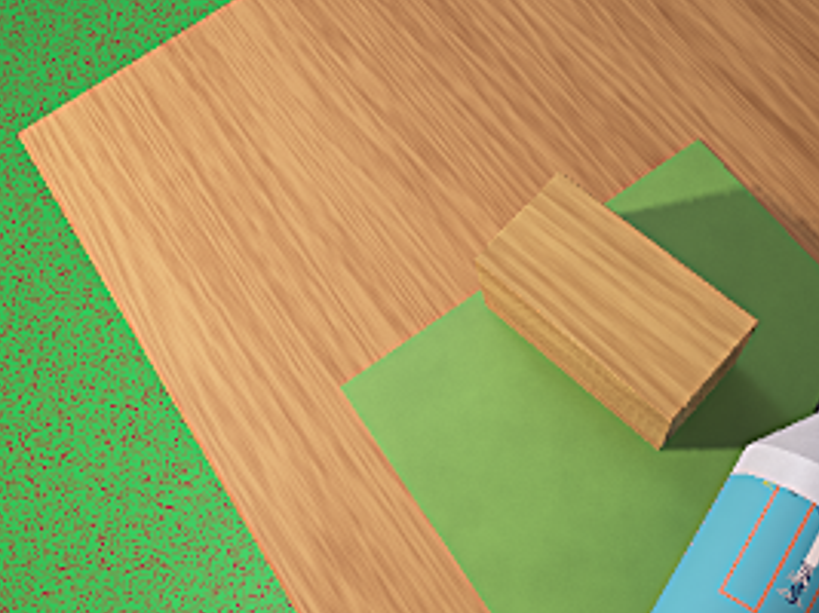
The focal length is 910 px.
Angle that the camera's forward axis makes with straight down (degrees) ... 23
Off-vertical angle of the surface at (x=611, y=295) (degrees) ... 90
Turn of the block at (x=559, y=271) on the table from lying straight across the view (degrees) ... 45
